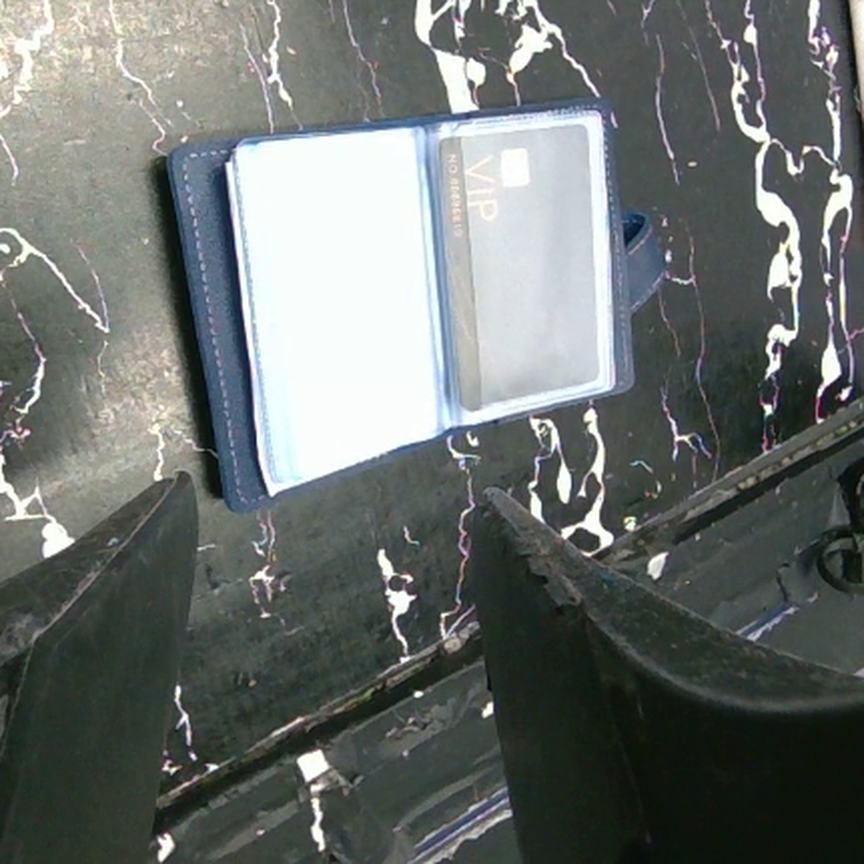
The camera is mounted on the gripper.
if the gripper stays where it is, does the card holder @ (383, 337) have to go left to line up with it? Yes.
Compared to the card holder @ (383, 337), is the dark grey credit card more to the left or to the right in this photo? right
